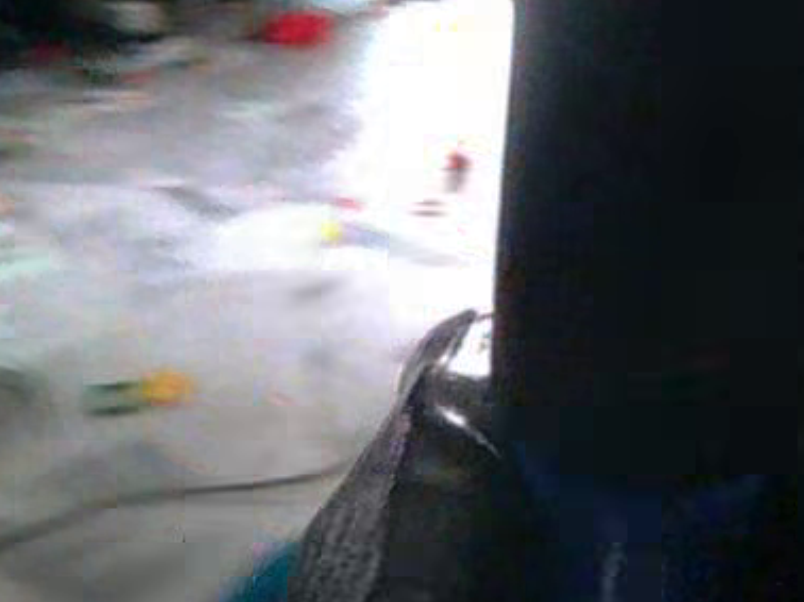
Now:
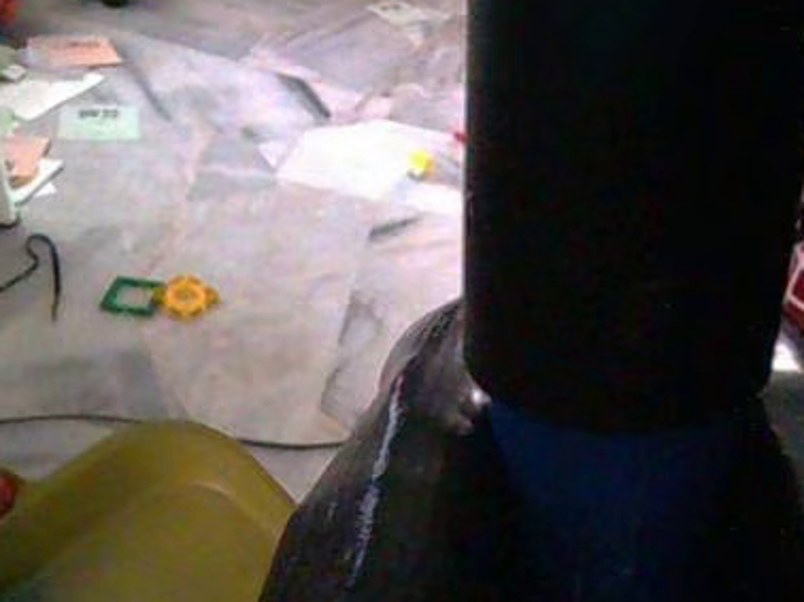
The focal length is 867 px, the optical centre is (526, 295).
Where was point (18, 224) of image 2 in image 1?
out of view
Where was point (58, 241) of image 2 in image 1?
[24, 371]
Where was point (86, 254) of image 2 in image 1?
[53, 375]
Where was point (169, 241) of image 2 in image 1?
[123, 346]
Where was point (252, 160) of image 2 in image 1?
[168, 264]
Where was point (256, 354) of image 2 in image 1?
[242, 416]
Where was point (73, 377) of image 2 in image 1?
[90, 475]
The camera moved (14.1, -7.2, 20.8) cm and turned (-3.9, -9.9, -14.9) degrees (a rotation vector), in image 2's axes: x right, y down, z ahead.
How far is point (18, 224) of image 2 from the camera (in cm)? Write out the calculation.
Same point in image 1: out of view, so can't triangulate
Estimated depth ≈ 125.4 cm
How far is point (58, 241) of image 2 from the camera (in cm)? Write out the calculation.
Same point in image 1: (24, 371)
Lens distortion: small
With the camera's turn undone = (24, 371) rotated by (3.9, 9.9, 14.9) degrees = (211, 206)
Disparity in x = 211 - 58 = 153 px
Pixels from centre = 211 - 526 = -315 px
Depth = (focal length * move right - pixels from centre * move ahead) / disparity = (867 * 14.1 - (-315) * 20.8) / 153 = (12224.7 - (-6552)) / 153 = 18776.7 / 153 = 122.7 cm
